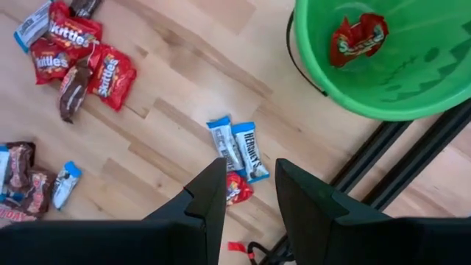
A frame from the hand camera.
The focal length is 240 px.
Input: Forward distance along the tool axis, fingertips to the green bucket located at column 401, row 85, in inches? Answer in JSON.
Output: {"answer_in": 5.9}
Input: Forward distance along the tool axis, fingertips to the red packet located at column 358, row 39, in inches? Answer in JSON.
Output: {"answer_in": 8.6}
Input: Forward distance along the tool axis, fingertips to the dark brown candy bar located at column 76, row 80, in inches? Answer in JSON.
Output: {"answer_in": 9.8}
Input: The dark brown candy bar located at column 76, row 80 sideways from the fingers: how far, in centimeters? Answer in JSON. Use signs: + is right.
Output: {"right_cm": -23.9}
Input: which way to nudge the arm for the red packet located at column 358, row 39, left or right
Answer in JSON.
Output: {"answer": "right"}
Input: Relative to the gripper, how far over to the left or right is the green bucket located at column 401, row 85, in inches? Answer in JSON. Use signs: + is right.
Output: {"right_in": 6.3}
